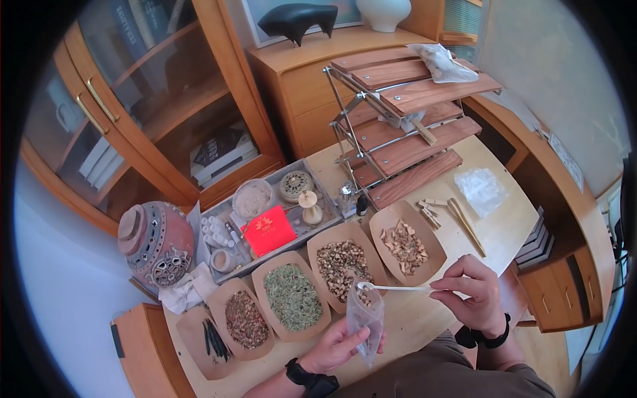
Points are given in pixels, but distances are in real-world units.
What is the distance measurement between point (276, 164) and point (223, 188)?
0.225 m

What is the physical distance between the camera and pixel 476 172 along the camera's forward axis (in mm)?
450

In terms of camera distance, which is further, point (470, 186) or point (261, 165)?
point (261, 165)

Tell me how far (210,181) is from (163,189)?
18.9 cm

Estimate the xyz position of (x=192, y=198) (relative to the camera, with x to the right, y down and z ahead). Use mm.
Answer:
(-471, -22, 615)

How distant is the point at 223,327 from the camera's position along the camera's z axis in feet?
1.103

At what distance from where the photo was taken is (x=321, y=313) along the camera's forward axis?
35.1 centimetres

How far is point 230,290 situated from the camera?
385mm

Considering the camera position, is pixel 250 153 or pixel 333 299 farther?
pixel 250 153

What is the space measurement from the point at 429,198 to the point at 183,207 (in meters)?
0.794

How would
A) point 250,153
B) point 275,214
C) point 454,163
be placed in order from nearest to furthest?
point 275,214 < point 454,163 < point 250,153

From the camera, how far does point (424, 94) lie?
20.9 centimetres

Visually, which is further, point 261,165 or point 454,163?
point 261,165

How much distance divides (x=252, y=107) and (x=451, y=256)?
2.082 ft

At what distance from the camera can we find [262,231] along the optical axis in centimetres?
39.9

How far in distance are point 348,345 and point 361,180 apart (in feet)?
1.091

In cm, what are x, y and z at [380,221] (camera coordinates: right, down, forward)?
(11.4, 3.5, 41.7)

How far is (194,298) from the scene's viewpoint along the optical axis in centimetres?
37.3

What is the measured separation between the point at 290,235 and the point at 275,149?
14.41 inches

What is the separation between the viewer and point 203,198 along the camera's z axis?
2.168 ft

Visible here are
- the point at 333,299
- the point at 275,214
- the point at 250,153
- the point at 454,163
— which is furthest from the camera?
the point at 250,153

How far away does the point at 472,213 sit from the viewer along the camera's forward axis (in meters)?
0.408

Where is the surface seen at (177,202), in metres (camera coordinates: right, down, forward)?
(-0.536, -0.009, 0.596)
